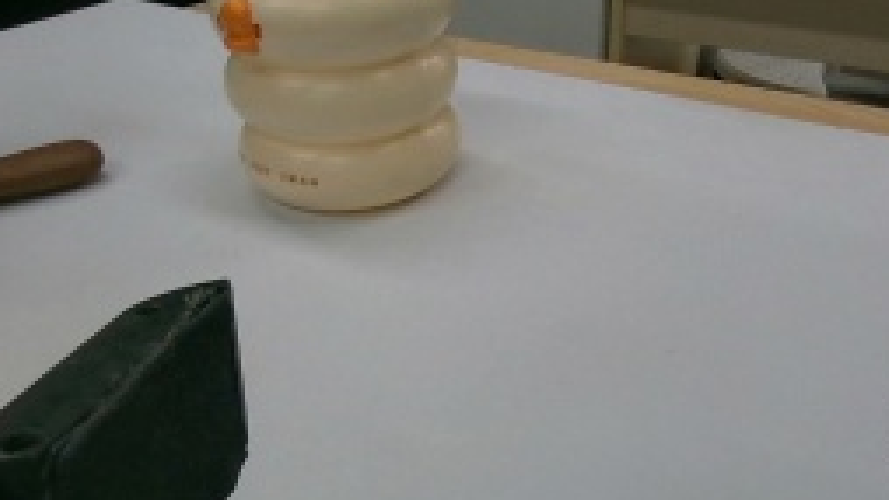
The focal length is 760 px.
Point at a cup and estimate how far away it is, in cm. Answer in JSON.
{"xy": [330, 12], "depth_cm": 28.7}
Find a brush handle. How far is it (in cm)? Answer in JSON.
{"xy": [47, 169], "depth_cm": 35.3}
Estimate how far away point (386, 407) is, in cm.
23.5
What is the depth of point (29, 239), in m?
0.33
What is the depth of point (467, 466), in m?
0.21
